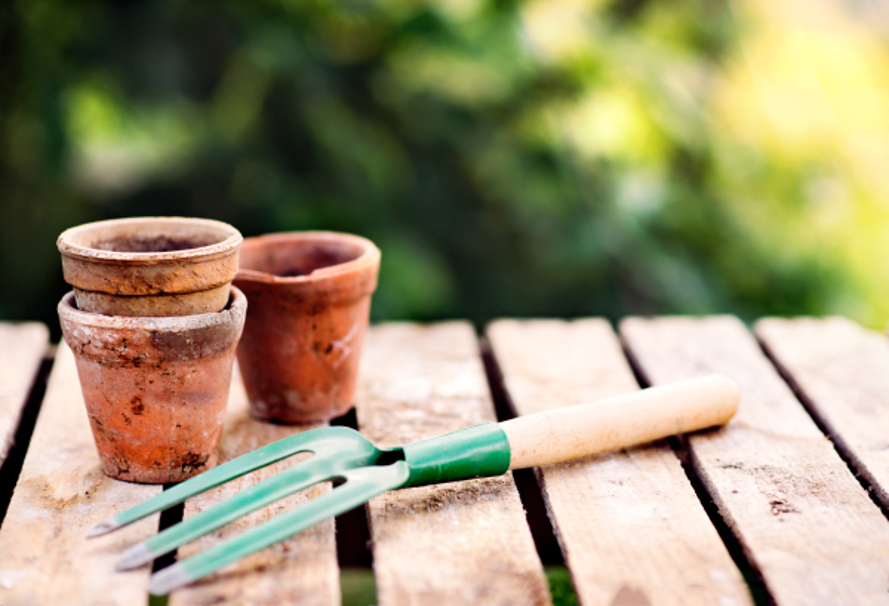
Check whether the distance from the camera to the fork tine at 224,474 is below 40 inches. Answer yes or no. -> yes
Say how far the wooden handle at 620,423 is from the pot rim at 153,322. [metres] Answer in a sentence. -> A string stretched from the wooden handle at 620,423 to the pot rim at 153,322 would measure 0.207 metres.
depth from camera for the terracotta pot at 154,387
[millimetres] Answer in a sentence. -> Seen from the camera, the terracotta pot at 154,387 lies at a depth of 519 millimetres.
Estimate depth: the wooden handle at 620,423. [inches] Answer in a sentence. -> In this image, the depth of the wooden handle at 620,423 is roughly 21.9 inches.
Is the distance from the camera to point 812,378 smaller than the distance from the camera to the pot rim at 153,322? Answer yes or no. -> no
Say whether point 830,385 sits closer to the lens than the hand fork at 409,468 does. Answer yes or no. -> no
